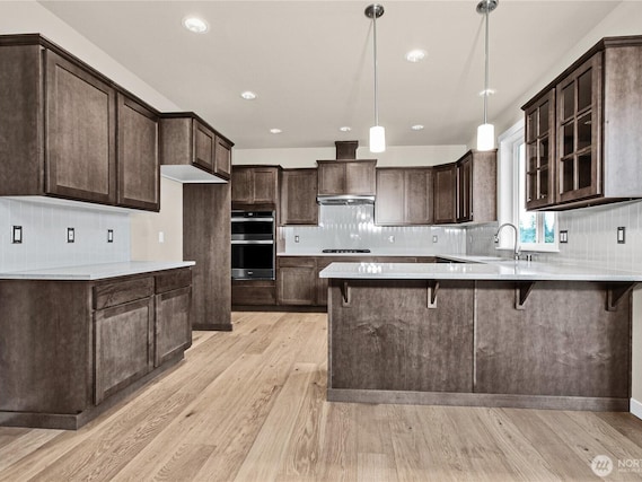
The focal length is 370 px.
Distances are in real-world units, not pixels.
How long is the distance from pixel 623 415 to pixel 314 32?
330cm

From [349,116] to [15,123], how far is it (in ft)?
10.9

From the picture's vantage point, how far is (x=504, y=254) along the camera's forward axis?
4.32m

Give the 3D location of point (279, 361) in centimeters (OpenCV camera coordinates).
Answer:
(-37, 109, 338)

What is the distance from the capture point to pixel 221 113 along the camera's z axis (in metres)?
4.55

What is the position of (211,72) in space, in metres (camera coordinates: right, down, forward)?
(-1.00, -1.55, 3.48)

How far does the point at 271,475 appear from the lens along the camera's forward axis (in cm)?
174

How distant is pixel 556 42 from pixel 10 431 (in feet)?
14.7

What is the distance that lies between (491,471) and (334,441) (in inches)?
30.8

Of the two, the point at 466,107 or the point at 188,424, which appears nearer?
the point at 188,424

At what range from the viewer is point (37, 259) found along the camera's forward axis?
2489 millimetres

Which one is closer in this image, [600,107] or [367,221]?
[600,107]

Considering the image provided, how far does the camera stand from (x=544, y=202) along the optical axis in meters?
2.65

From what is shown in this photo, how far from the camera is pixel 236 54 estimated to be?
3.13 metres

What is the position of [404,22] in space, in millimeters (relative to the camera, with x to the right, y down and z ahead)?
(592, -1546, 2619)

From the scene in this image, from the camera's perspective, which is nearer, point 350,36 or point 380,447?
point 380,447

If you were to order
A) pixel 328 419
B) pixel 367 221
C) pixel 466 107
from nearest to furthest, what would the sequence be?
1. pixel 328 419
2. pixel 466 107
3. pixel 367 221

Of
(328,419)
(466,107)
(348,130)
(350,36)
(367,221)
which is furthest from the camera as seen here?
(367,221)

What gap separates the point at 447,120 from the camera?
4.71 metres

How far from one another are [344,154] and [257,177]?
138cm

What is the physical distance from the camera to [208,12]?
2572mm

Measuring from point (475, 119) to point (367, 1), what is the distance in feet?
9.22

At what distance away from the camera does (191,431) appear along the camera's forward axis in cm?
216
